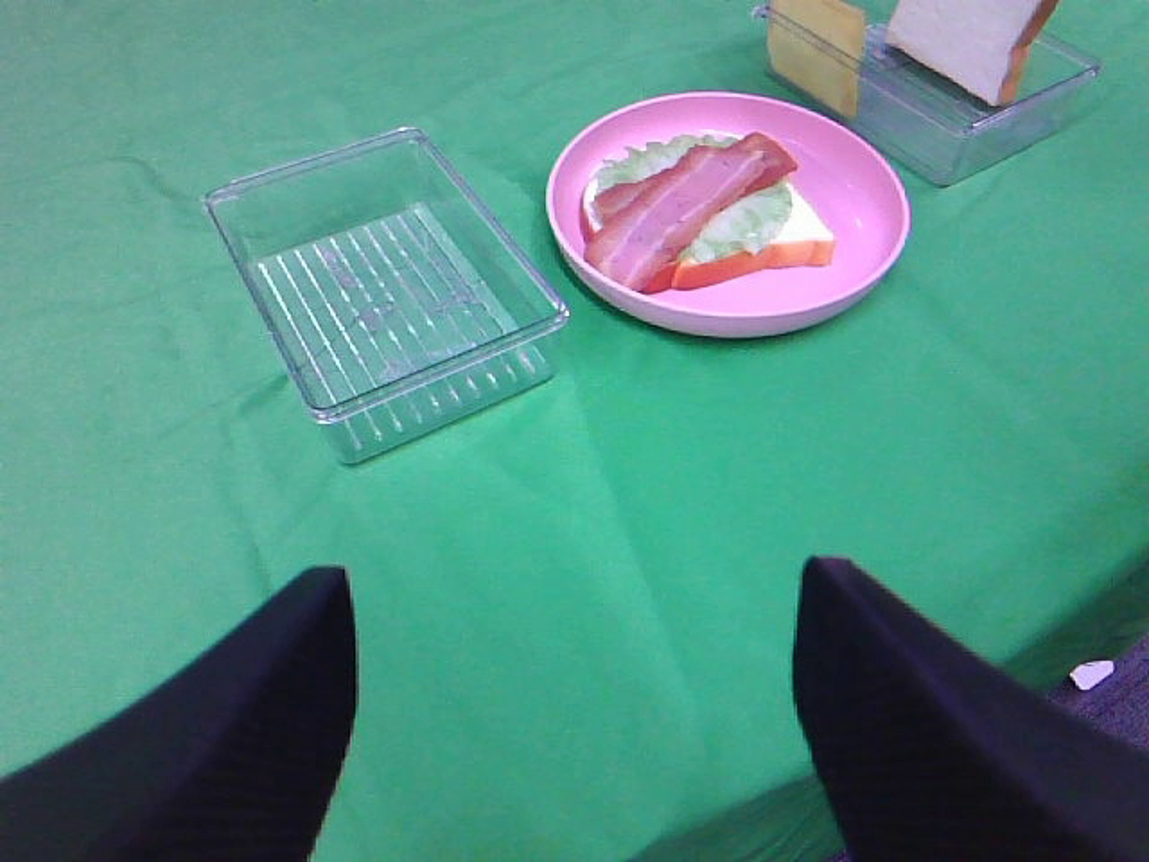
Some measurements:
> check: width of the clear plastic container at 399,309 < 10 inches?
Yes
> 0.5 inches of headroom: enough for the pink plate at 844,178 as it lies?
No
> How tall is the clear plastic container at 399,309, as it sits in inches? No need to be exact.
2 inches
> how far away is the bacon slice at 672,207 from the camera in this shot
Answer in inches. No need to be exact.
20 inches
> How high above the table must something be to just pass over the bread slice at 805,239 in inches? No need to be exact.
1 inch
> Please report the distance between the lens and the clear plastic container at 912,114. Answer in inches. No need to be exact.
22 inches
